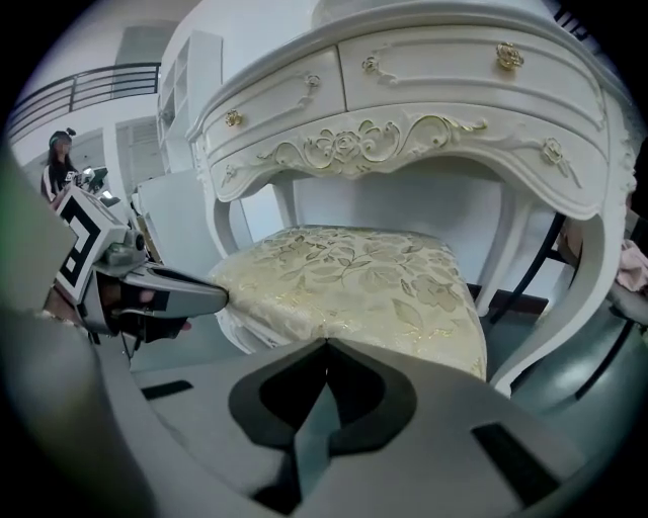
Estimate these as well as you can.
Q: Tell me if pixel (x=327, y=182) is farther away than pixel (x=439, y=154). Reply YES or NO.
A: YES
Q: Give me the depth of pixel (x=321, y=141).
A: Roughly 18.2 cm from the viewpoint.
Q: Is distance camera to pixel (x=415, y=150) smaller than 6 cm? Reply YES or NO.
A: NO
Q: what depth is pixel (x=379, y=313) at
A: Roughly 11.3 cm from the viewpoint.
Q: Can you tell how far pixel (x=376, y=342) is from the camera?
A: Roughly 9.9 cm from the viewpoint.
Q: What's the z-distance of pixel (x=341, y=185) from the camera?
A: 61.2 cm or so.
